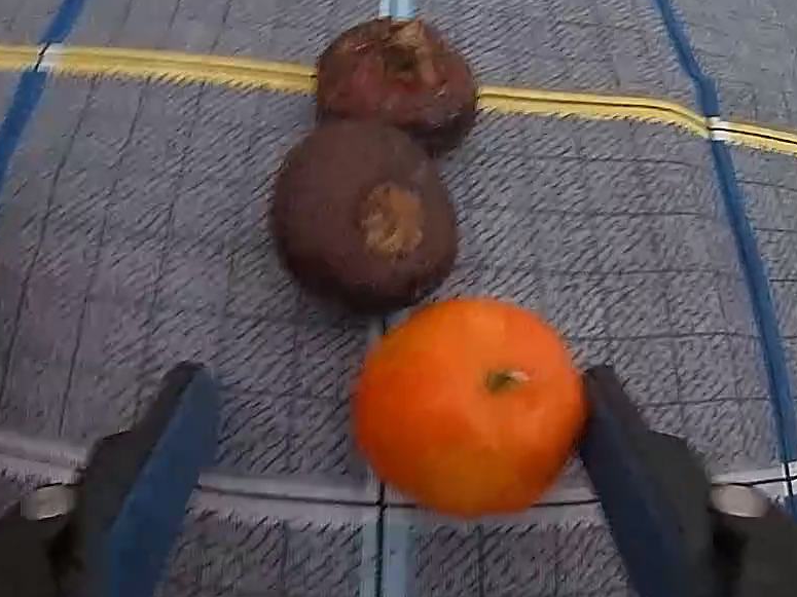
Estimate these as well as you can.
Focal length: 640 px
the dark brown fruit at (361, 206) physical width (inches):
1.5
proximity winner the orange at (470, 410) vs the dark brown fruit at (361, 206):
orange
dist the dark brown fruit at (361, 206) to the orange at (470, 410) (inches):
1.8
